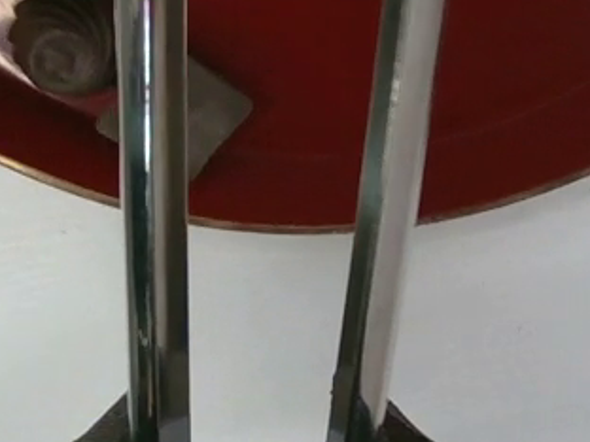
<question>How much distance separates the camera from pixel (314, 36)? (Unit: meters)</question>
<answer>0.207 meters</answer>
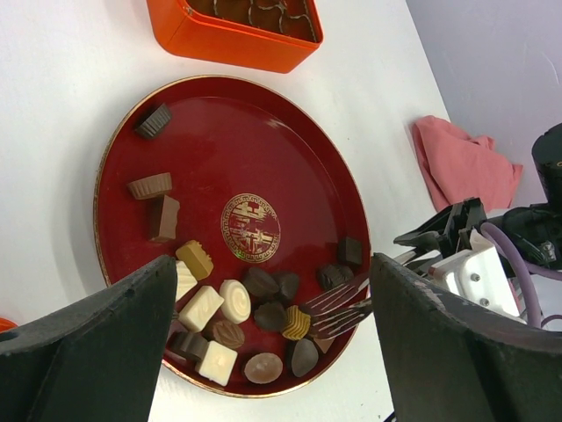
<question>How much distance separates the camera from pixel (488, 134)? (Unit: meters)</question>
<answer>0.780 meters</answer>
